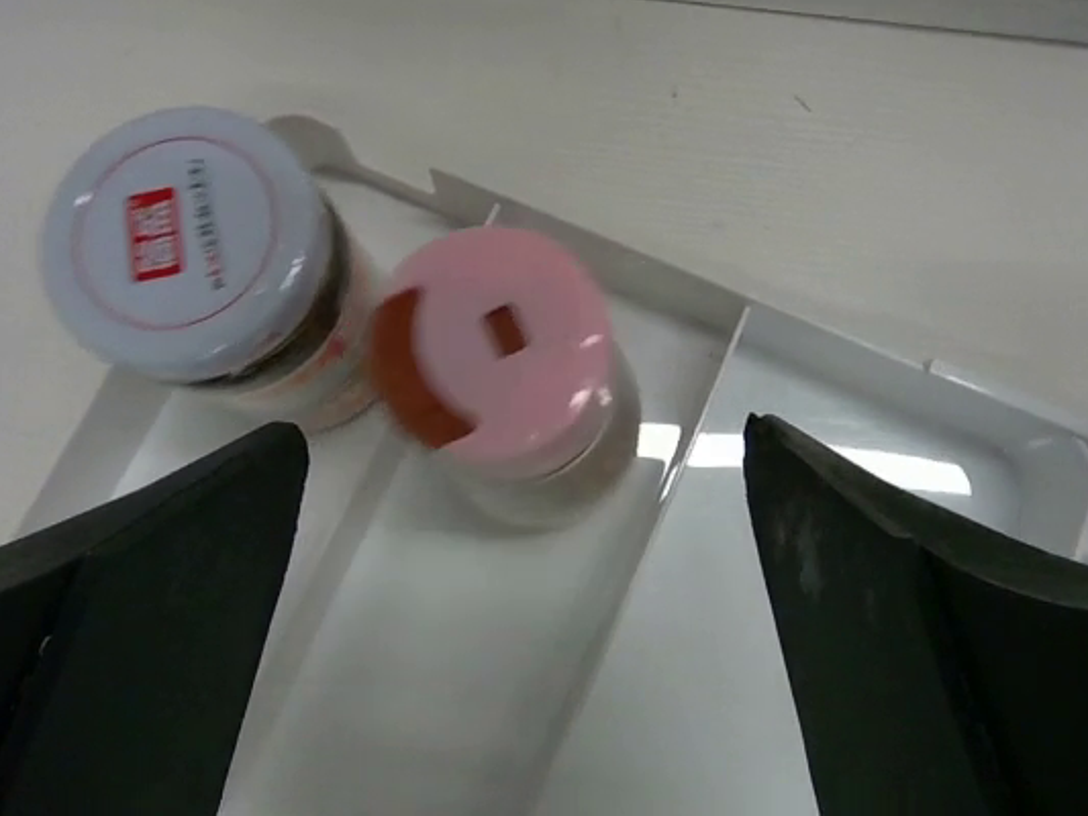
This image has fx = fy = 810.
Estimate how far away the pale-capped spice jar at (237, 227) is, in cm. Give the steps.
Real size ≈ 5.8 cm
Edges: (181, 384), (272, 133)
Size in the image = √((272 − 181)² + (384 − 133)²) = 267 px
Distance from the camera = focal length × real size ÷ size in the image = 810 × 5.8 ÷ 267 = 17.6 cm
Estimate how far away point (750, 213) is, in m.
0.273
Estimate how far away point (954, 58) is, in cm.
28.7
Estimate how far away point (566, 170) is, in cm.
27.9
